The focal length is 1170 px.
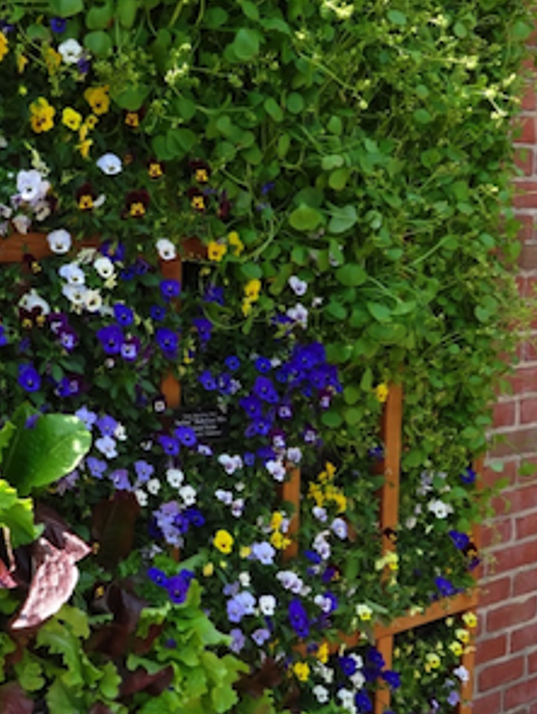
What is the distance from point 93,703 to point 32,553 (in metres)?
0.31

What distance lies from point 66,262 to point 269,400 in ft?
1.87

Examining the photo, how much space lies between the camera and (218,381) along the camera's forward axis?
7.45 ft

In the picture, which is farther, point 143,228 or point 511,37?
point 511,37

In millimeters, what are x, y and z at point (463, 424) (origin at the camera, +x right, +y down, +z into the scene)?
(471, 169, 2932)

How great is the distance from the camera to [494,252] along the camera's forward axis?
2.94 m

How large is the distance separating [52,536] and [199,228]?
0.67 m

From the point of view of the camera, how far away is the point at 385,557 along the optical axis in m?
2.73

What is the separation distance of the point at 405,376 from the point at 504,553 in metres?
0.84

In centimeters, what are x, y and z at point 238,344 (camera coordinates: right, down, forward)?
(-6, -2, 235)

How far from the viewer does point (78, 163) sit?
1.97 meters

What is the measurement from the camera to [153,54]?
6.58 ft

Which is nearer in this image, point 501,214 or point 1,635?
point 1,635

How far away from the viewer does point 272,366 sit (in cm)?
237

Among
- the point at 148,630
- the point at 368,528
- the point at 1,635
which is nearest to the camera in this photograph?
the point at 1,635

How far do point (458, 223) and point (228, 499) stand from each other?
2.75ft

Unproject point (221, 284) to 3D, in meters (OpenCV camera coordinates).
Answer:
(-0.09, -0.14, 2.25)

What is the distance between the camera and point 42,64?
1.89 meters

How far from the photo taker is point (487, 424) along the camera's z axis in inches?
119

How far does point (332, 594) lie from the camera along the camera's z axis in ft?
8.50

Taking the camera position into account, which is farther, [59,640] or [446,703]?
[446,703]

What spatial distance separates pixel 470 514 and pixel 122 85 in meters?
1.56

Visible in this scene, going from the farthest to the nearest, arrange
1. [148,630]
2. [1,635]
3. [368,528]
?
[368,528] → [148,630] → [1,635]
